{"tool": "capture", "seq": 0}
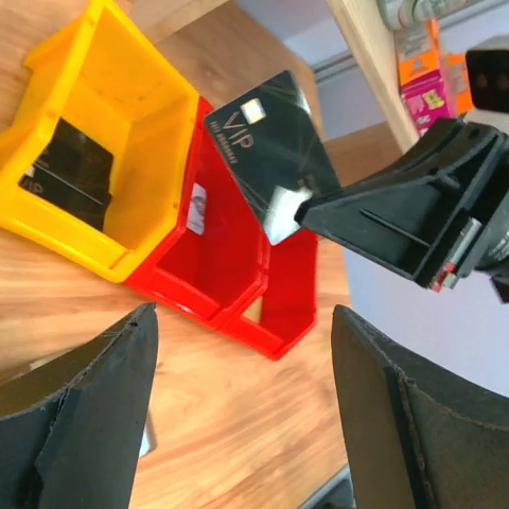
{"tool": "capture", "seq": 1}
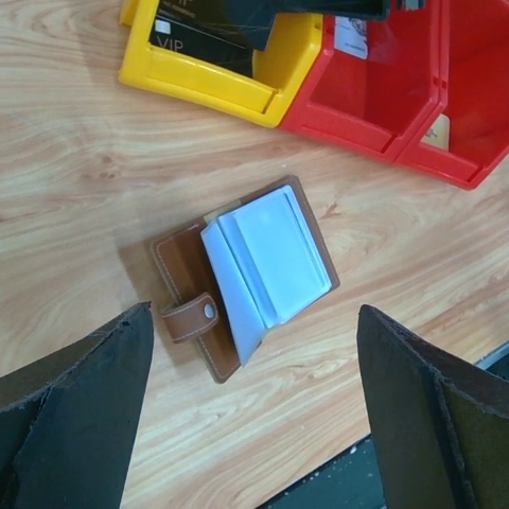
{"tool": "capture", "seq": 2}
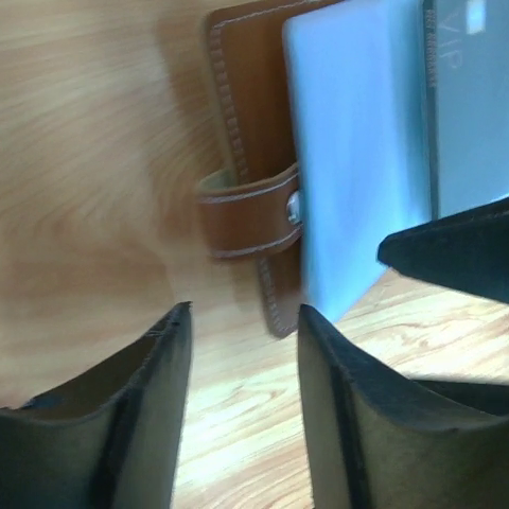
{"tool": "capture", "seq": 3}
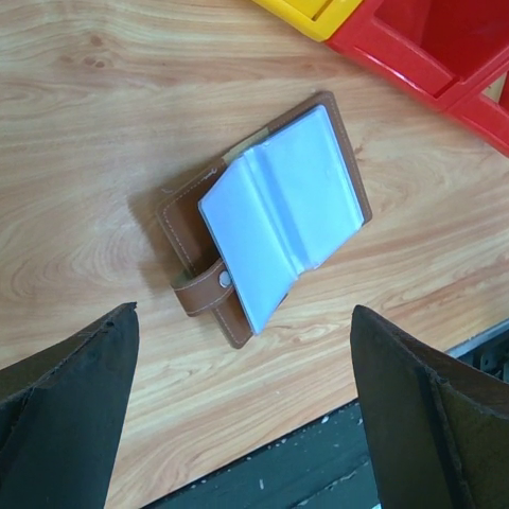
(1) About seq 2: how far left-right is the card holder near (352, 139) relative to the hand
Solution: It's 0.033 m right.
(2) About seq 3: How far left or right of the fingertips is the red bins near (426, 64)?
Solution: 0.120 m right or so.
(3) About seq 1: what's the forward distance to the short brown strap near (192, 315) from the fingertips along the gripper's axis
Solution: It's 0.069 m.
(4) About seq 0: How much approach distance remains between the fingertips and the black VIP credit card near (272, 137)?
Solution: Approx. 0.126 m.
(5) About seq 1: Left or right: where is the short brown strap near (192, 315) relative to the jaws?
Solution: Confirmed: left.
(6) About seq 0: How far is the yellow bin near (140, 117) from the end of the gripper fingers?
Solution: Approximately 0.336 m.
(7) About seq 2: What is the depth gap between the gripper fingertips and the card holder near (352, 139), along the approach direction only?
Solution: About 0.037 m, forward only.
